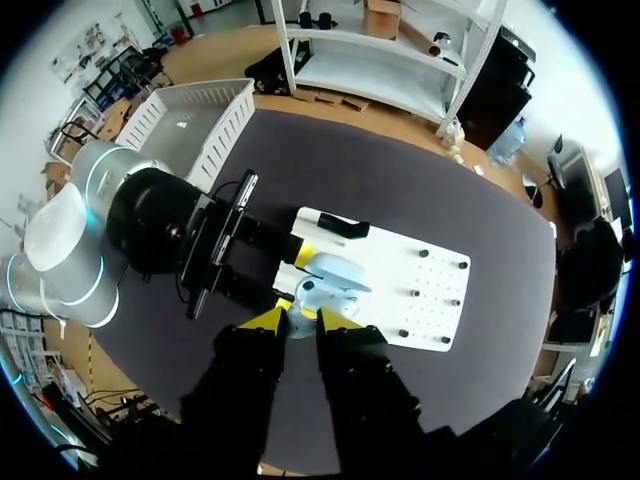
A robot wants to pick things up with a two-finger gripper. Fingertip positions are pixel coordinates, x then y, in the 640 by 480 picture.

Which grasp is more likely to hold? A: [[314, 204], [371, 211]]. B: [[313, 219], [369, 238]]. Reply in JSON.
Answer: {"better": "B", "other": "misses"}

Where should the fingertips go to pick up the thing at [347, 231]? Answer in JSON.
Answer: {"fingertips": [[320, 210], [365, 245]]}

